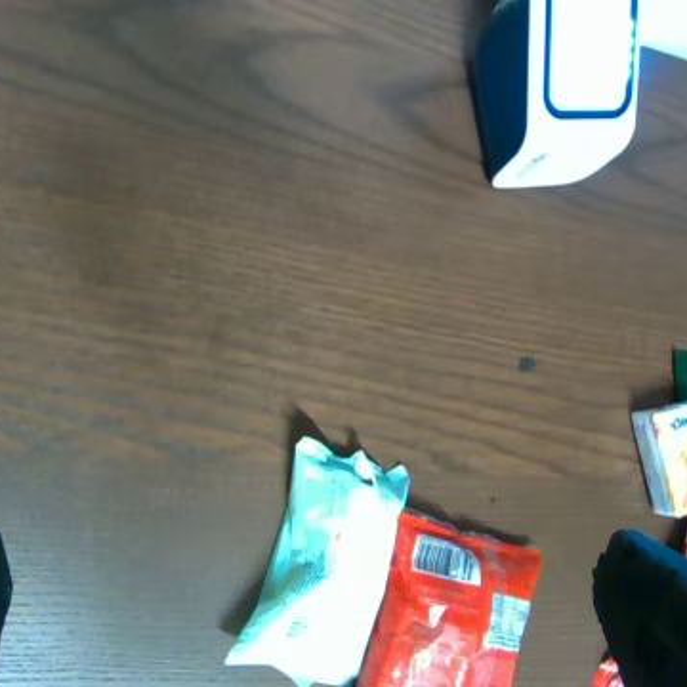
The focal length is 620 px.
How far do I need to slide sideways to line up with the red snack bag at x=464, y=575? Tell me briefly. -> Roughly 9.9cm right.
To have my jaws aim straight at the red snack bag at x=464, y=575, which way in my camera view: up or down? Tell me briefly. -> Camera frame says down.
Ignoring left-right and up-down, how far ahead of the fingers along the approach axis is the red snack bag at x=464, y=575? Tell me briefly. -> About 19.7cm.
